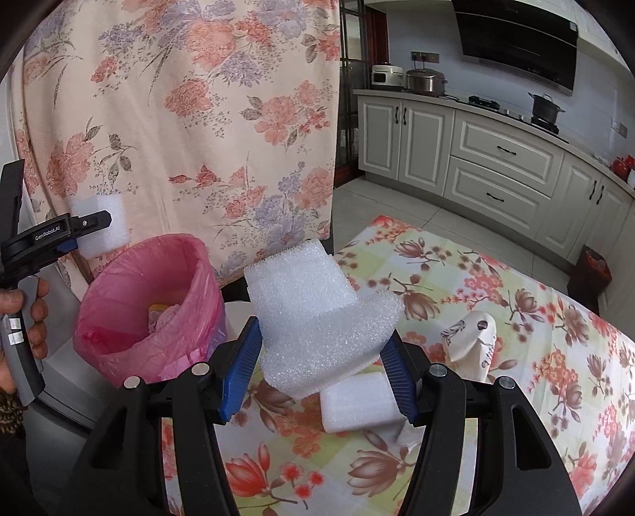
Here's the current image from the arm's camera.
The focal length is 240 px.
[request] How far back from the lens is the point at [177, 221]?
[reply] 40.6cm, roughly.
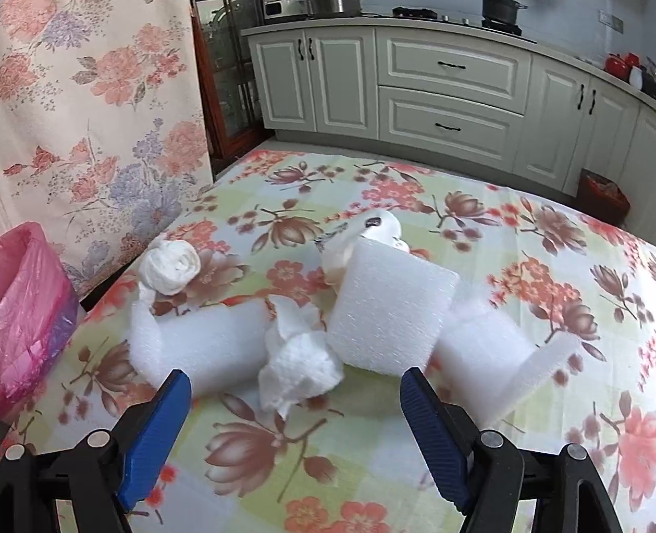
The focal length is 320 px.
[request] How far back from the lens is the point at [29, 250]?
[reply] 21.9cm, roughly.
